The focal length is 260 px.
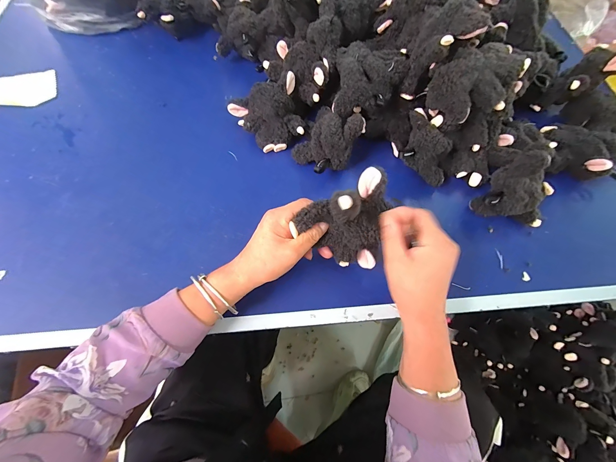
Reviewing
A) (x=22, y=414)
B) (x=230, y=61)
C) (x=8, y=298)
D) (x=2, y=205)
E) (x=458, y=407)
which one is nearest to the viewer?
(x=22, y=414)

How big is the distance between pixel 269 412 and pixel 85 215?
0.466 metres

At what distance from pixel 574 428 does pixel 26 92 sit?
138.4 cm

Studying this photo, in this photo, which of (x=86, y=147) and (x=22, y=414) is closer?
(x=22, y=414)

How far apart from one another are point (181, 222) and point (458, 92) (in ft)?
1.437

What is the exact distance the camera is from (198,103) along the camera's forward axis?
0.504 metres

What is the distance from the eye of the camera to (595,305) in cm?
69.8

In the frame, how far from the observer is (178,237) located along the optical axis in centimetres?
39.4

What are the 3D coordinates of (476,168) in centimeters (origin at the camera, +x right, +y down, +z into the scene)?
(27.2, -10.0, 41.7)

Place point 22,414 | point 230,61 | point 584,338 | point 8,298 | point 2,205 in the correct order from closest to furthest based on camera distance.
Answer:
point 22,414 < point 8,298 < point 2,205 < point 230,61 < point 584,338

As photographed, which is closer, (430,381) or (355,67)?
(430,381)

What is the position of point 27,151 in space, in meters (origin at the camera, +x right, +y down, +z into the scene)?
(-0.475, -0.135, 0.439)

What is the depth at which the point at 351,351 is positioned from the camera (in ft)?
2.716

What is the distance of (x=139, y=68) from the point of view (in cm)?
53.0

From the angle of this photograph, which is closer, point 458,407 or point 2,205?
point 458,407

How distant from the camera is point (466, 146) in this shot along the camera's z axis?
0.416 metres

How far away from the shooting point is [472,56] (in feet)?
1.142

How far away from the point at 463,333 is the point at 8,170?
1.115 m

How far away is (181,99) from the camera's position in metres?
0.500

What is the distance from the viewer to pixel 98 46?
0.564m

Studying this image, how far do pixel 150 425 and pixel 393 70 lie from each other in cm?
65.2

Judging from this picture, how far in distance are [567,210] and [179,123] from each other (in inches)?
27.37

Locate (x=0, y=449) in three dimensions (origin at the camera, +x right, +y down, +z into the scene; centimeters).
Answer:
(-23.1, 16.4, 19.4)
